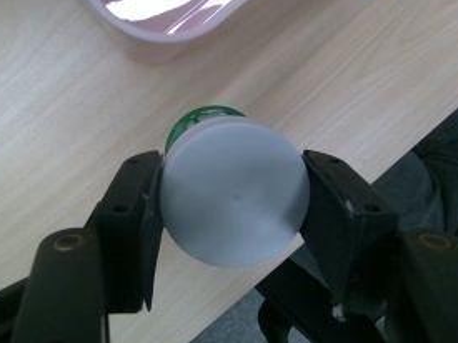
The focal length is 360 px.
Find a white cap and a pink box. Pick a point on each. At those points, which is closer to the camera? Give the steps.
White cap: pixel (235, 190), depth ≈ 9.3 cm
Pink box: pixel (177, 0), depth ≈ 22.7 cm
Comparison: 9.3 < 22.7
Answer: white cap
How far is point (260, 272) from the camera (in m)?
0.272
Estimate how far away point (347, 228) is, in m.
0.075
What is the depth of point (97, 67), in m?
0.226
